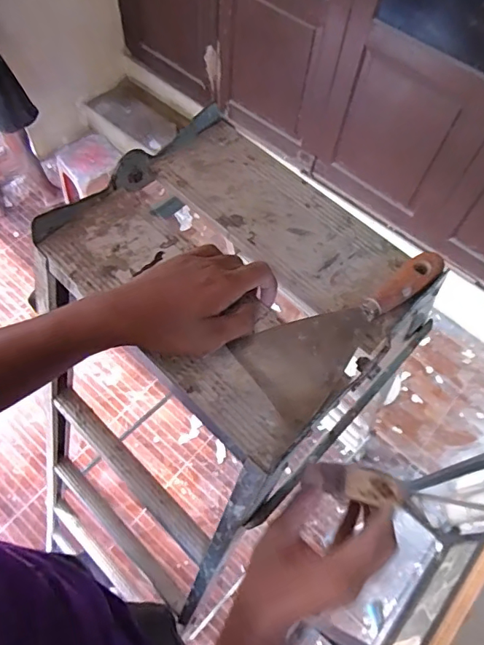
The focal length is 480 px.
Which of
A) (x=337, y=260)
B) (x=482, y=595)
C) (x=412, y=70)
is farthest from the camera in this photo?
(x=412, y=70)

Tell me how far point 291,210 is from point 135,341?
206mm

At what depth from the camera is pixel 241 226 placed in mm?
456

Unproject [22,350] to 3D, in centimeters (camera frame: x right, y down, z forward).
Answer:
(-16.4, 2.1, 35.8)

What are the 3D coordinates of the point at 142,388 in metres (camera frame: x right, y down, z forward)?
(-0.484, 0.321, 2.332)

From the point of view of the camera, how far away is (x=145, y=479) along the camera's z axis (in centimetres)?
63.3

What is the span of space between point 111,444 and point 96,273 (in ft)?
1.01

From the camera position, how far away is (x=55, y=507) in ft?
3.64

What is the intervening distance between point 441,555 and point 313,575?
6.536ft

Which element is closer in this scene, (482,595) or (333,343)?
(333,343)

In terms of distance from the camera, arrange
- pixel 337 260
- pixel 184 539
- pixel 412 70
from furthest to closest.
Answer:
pixel 412 70, pixel 184 539, pixel 337 260

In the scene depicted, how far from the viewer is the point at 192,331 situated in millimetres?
369

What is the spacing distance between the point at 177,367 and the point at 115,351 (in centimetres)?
203.8

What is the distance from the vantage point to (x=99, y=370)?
234.1 centimetres

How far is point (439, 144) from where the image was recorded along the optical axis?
2154 mm

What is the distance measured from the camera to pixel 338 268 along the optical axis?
44.2cm

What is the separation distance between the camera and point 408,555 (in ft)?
6.74

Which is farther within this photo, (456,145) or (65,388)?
(456,145)

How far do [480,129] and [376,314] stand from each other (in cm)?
188.8

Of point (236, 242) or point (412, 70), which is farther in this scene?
point (412, 70)

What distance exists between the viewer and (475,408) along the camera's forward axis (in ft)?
7.80

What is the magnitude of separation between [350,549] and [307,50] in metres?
2.45

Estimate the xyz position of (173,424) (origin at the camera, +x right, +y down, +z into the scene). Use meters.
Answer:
(-0.322, 0.476, 2.243)
